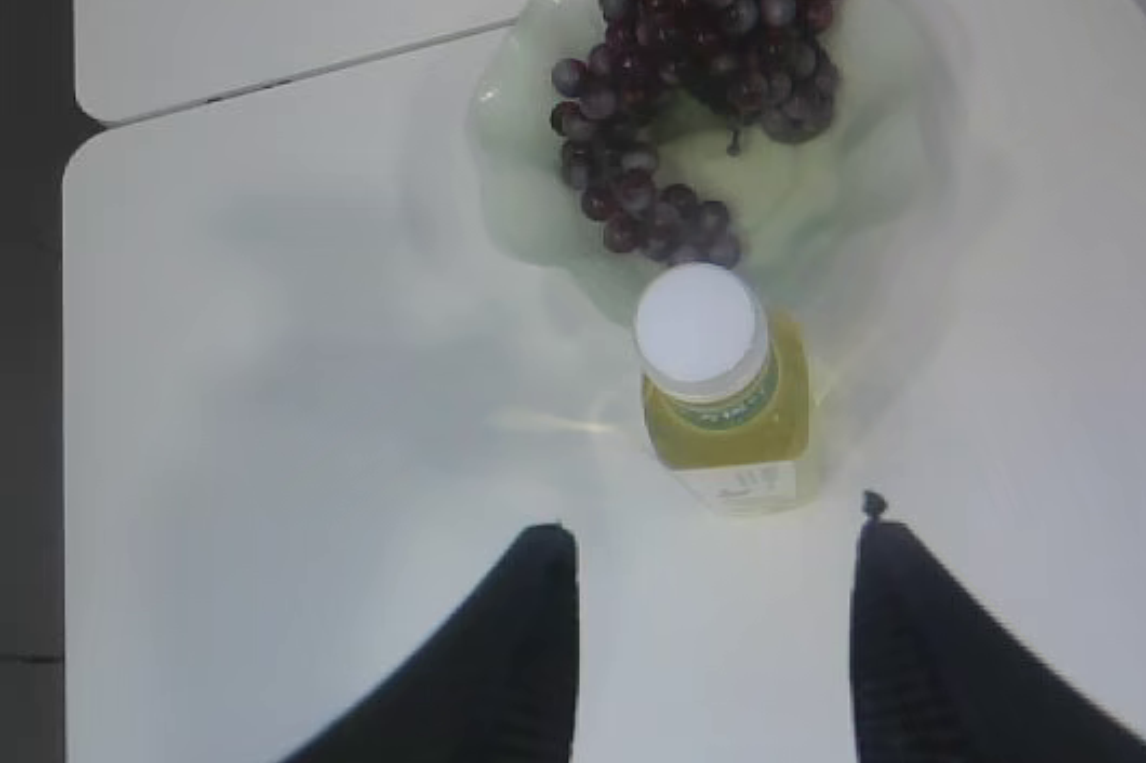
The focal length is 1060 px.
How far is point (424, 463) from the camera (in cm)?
53.8
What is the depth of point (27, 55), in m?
1.009
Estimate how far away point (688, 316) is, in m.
0.320
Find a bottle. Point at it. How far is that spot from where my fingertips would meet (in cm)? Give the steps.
Where the fingertips would meet: pixel (714, 602), depth ≈ 12.0 cm
Bottle: pixel (727, 398), depth ≈ 33.1 cm
Forward = object depth − fingertip depth = 33.1 − 12.0 = 21.1 cm
Right of the fingertips ≈ 0.8 cm
Down from the fingertips ≈ -0.8 cm
Distance = √(forward² + right² + down²) = √(21.1² + 0.8² + (-0.8)²) = 21.1 cm
